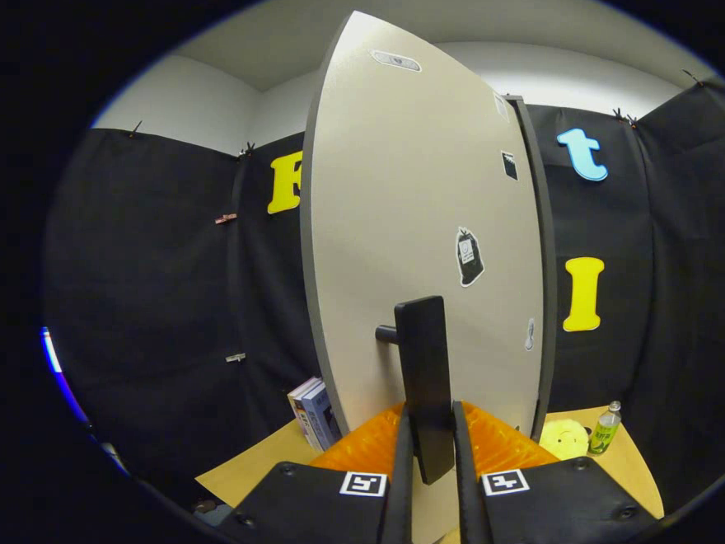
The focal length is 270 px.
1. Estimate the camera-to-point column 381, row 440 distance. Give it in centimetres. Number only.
9.4
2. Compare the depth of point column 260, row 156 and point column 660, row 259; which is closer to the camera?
point column 660, row 259
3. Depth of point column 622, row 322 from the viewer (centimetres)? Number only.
59.1
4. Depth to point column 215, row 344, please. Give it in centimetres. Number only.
97.5
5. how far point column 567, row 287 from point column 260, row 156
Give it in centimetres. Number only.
138.6
